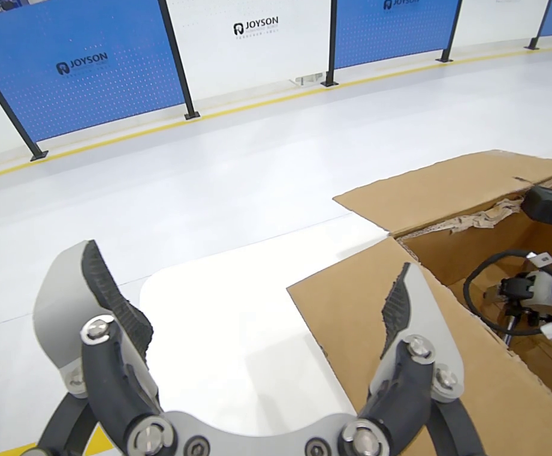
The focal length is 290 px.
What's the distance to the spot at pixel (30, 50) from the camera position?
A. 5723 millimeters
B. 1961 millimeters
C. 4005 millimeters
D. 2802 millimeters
B. 1961 millimeters
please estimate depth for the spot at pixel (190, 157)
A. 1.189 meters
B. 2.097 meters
B. 2.097 meters
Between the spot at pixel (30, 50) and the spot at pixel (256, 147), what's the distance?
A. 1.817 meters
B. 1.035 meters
A. 1.817 meters
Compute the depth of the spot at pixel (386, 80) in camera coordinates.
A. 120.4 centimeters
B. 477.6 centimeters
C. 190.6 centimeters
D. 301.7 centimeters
D. 301.7 centimeters
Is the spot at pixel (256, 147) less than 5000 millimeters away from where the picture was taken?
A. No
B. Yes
B. Yes
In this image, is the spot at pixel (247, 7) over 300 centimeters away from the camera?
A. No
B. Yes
A. No
